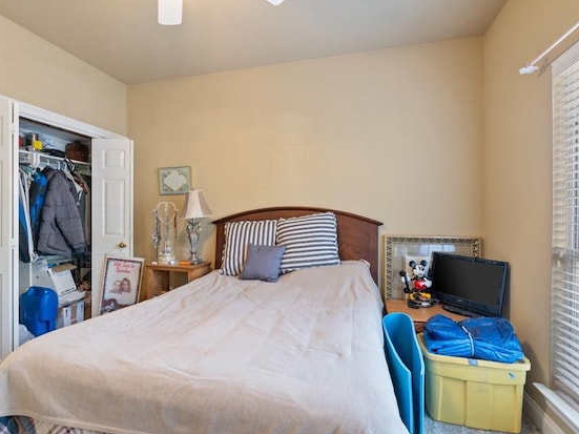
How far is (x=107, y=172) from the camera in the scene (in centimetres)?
292

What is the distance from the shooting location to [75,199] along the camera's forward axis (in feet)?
9.69

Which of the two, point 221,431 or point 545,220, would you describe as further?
point 545,220

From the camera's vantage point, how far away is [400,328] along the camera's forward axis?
1.87 meters

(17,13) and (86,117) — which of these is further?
(86,117)

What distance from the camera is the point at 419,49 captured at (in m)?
2.61

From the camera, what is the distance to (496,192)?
226 centimetres

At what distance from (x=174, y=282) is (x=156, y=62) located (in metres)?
2.19

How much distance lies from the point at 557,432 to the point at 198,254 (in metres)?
2.82

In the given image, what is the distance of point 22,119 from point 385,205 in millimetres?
3258

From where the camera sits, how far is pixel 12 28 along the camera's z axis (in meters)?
2.20

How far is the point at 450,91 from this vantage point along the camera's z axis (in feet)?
8.40

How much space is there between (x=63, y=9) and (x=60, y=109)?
86 centimetres

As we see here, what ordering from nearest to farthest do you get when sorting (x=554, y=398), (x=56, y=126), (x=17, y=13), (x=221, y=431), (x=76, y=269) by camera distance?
(x=221, y=431) < (x=554, y=398) < (x=17, y=13) < (x=56, y=126) < (x=76, y=269)

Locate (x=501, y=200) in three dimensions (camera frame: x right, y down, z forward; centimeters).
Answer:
(148, -12, 218)

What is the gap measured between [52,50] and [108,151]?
929 mm

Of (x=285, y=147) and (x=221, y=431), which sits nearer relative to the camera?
(x=221, y=431)

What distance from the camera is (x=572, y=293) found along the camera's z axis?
1527mm

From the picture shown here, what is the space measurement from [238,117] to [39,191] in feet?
6.48

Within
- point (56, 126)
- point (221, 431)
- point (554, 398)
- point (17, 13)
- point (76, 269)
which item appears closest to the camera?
point (221, 431)

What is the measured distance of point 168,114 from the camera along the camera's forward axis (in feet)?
10.4

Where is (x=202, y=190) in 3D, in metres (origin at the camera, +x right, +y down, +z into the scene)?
(-0.91, -0.27, 3.07)

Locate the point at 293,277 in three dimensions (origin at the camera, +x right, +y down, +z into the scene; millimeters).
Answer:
(27, 450, 2226)
